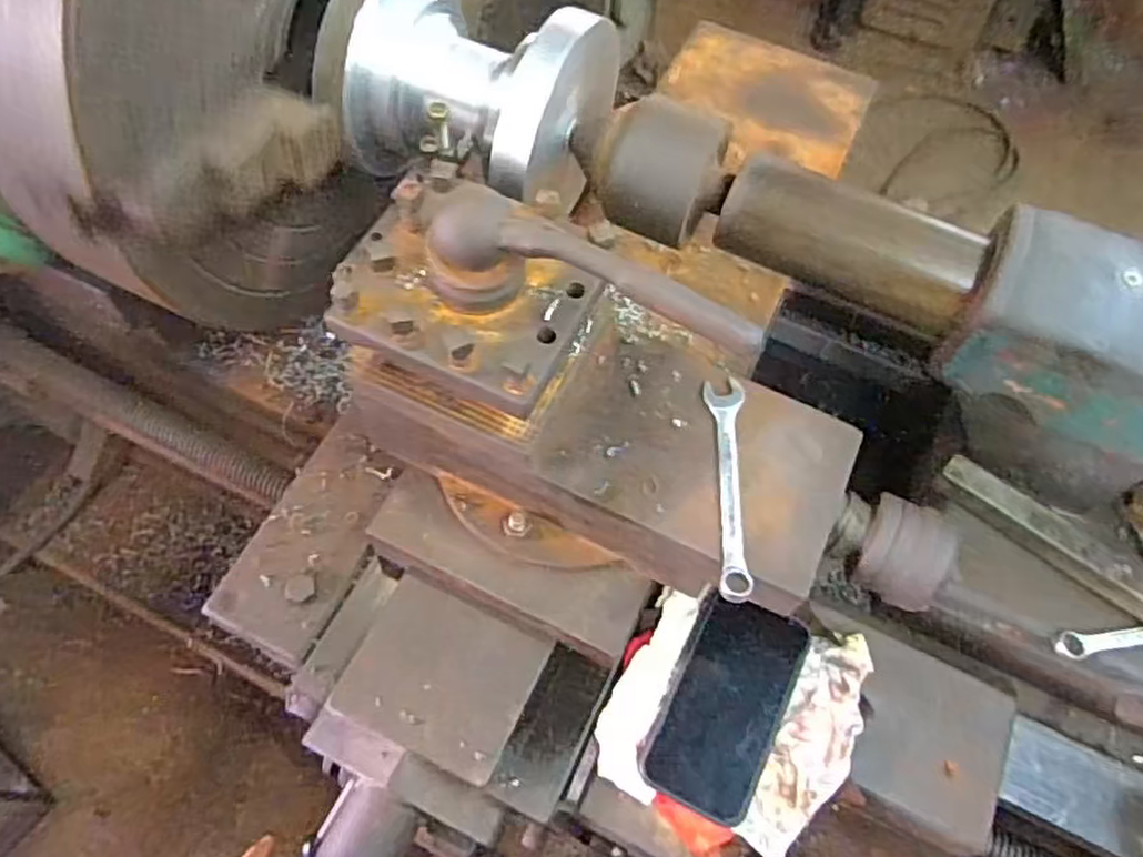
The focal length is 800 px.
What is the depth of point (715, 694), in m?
0.588
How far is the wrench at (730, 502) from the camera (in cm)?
53.8
